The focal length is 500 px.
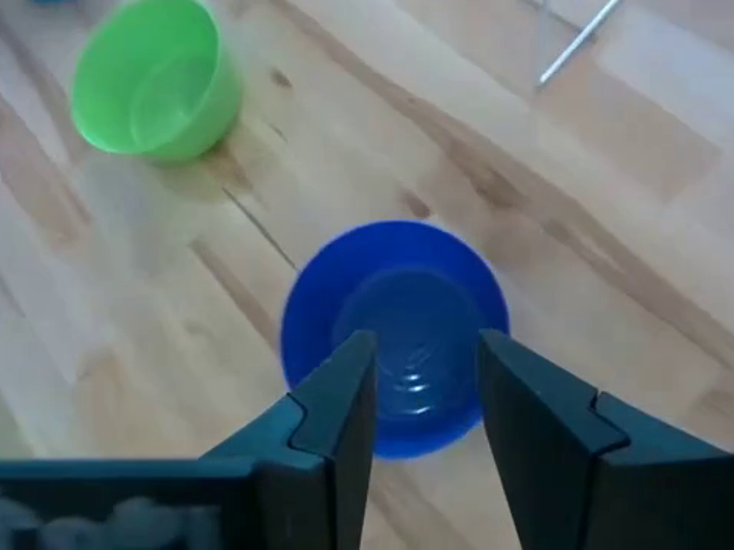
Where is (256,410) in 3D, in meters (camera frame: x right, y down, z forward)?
(-0.068, 0.083, 0.311)

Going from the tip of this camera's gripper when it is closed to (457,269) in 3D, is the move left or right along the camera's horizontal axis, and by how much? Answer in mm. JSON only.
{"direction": "right", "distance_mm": 35}

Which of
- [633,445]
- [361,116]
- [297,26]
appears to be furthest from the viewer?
[297,26]

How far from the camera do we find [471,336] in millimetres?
278

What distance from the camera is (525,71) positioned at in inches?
11.99

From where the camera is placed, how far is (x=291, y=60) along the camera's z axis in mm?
360

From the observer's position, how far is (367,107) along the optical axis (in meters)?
0.333

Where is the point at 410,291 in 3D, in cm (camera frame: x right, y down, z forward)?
(2.6, 0.9, 29.4)

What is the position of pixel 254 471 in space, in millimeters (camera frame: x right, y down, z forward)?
(-8, 14, 35)

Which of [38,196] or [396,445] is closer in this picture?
[396,445]

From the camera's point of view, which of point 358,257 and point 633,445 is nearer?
point 633,445

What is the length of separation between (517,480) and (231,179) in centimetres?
31.2

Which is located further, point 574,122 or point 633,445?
point 574,122

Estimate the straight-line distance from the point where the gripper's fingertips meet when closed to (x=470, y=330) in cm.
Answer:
17.6

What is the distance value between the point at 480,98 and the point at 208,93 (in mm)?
171

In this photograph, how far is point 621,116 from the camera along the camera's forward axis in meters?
0.281

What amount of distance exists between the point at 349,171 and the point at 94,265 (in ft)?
0.667

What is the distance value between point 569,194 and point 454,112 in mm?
89

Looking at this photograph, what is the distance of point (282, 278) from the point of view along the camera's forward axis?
1.065 ft

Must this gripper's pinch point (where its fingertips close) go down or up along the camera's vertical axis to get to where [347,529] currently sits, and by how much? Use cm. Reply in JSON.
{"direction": "down", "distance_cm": 1.8}

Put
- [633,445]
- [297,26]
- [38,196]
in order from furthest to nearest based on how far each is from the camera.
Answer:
[38,196], [297,26], [633,445]

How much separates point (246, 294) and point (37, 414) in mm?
179

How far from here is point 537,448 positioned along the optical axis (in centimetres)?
7.6

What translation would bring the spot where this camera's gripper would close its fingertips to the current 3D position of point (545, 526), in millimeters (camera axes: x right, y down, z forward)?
(11, 20, -35)

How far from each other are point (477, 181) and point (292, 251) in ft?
0.410

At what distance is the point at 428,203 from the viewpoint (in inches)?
12.02

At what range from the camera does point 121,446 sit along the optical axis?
1.098 ft
